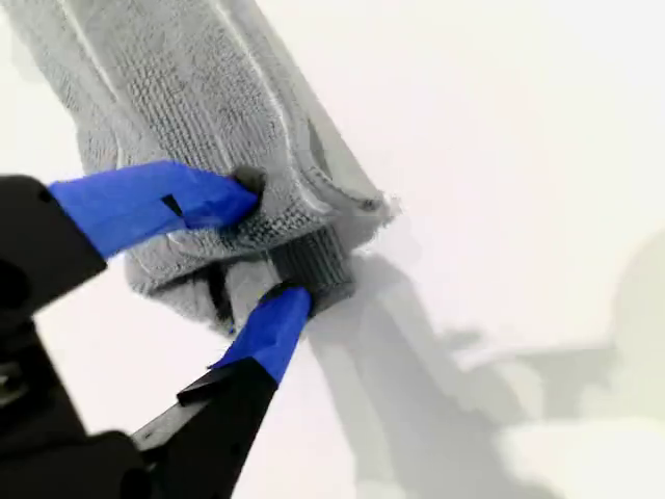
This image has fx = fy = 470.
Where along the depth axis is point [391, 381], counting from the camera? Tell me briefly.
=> The depth is 6.0 in.
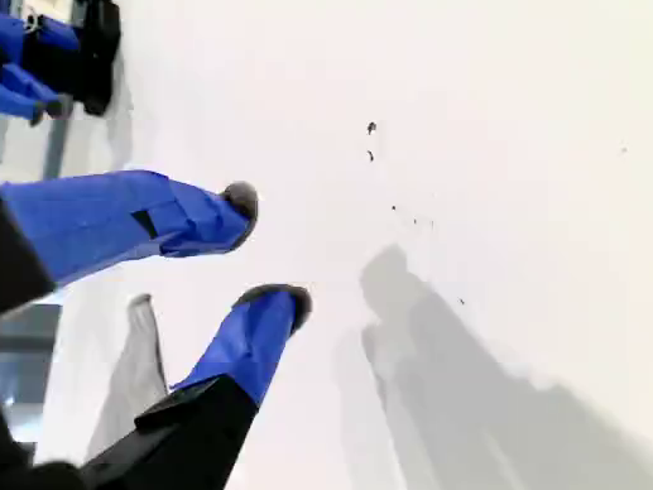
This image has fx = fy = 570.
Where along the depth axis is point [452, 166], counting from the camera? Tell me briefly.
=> The depth is 5.0 in.
